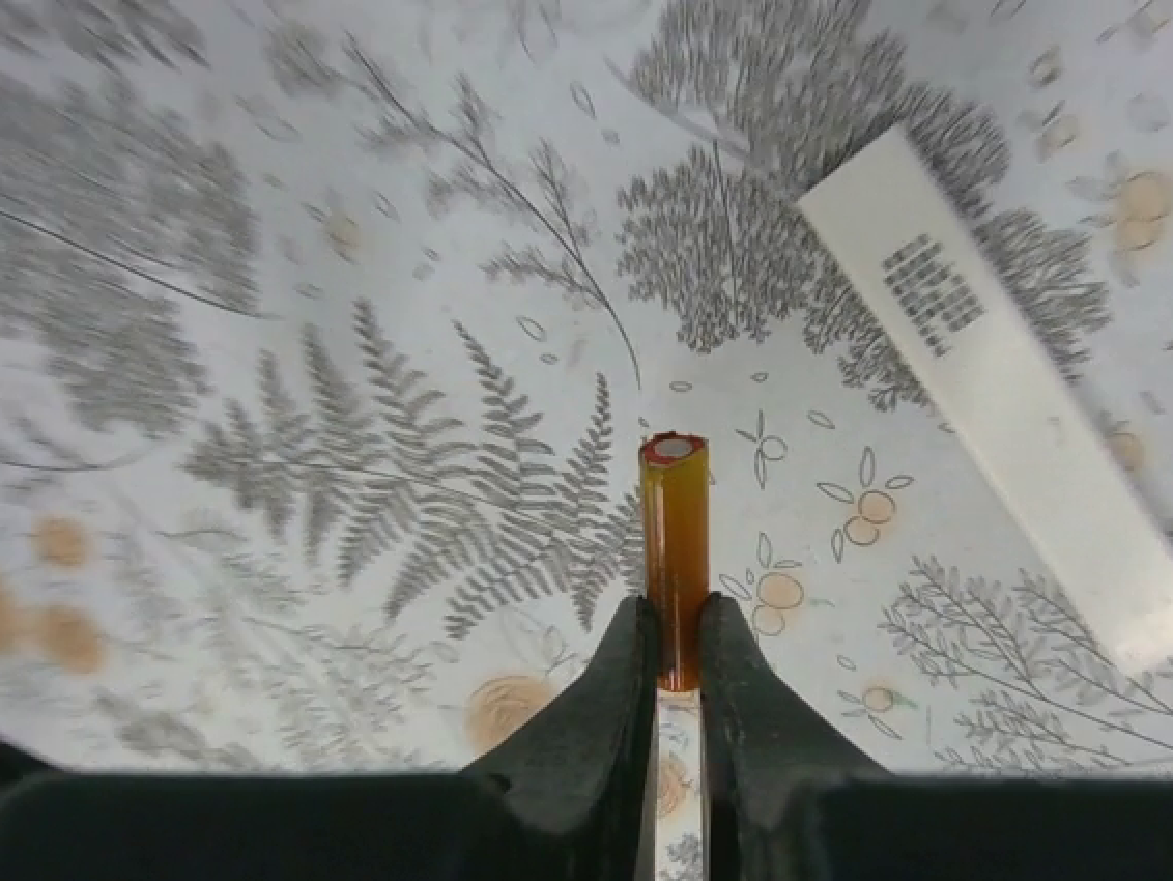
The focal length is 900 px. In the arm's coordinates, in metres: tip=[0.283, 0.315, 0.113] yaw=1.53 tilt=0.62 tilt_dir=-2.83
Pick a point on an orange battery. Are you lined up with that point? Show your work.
Orange battery: at (674, 546)
Going straight down, the gripper lands at: (772, 468)
Error right in the image ≈ -0.001 m
Error up in the image ≈ 0.012 m, after correcting for the viewing angle (in raw pixels, the point is below the landing spot)
Image right, in the arm's axes = (cos(yaw), sin(yaw)) = (cos(1.53), sin(1.53)) = (0.041, 0.999)
Image up, in the arm's axes = (-sin(yaw), cos(yaw)) = (-0.999, 0.041)
Move = error right * image right + error up * image up = -0.001 * (0.041, 0.999) + 0.012 * (-0.999, 0.041) = (-0.012, -0.001) m
New position = tip + move = (0.283, 0.315) + (-0.012, -0.001) = (0.271, 0.314) m
Length of the move = sqrt((-0.012)^2 + (-0.001)^2) = 0.012 m
Lined up (within 0.02 m)? 0.012 < 0.02, so yes
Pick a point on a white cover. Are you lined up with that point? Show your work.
White cover: at (1008, 401)
Going straight down, the gripper lands at: (772, 468)
Error right in the image ≈ 0.058 m
Error up in the image ≈ 0.021 m
Image right, in the arm's axes = (cos(yaw), sin(yaw)) = (cos(1.53), sin(1.53)) = (0.041, 0.999)
Image up, in the arm's axes = (-sin(yaw), cos(yaw)) = (-0.999, 0.041)
Move = error right * image right + error up * image up = 0.058 * (0.041, 0.999) + 0.021 * (-0.999, 0.041) = (-0.019, 0.059) m
New position = tip + move = (0.283, 0.315) + (-0.019, 0.059) = (0.264, 0.374) m
Length of the move = sqrt((-0.019)^2 + 0.059^2) = 0.062 m
Lined up (within 0.02 m)? 0.062 >= 0.02, so no
